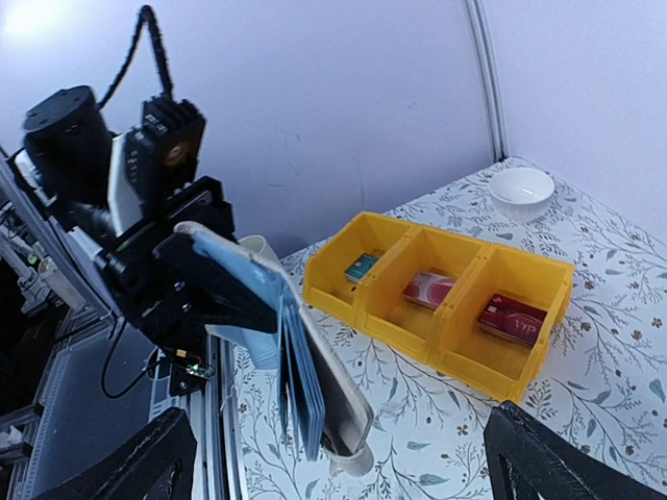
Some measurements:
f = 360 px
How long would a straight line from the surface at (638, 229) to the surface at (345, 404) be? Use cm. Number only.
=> 59.8
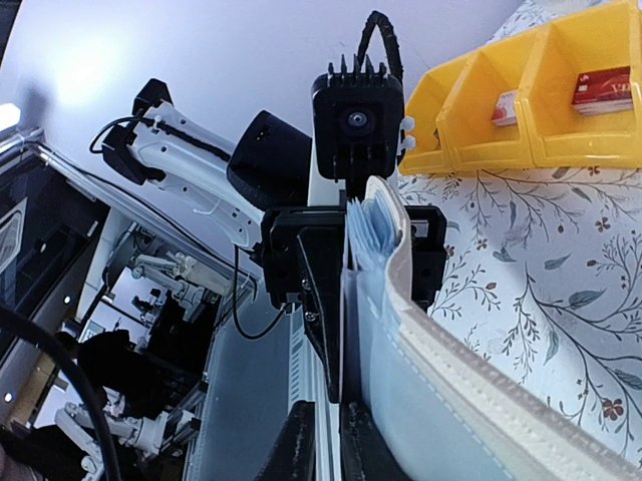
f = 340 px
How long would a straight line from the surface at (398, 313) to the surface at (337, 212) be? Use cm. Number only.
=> 11.3
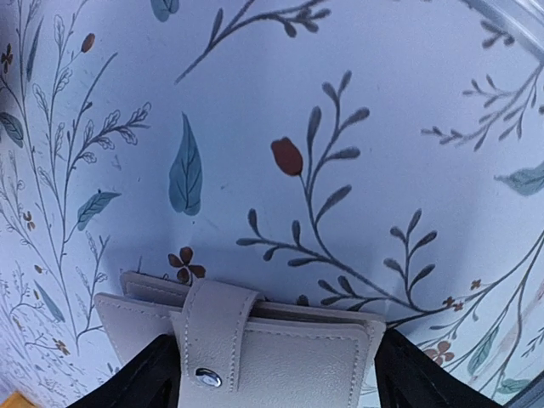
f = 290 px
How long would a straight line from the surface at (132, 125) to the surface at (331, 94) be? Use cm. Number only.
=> 6.4
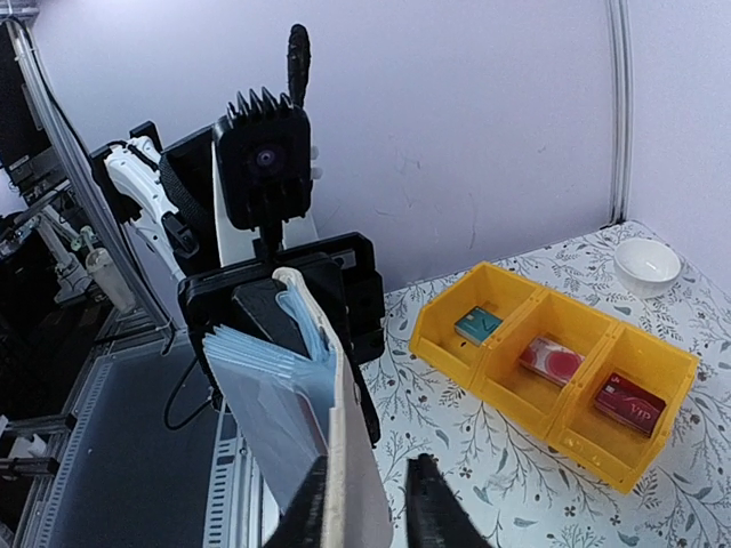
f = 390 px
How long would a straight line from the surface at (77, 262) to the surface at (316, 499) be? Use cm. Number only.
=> 139.2
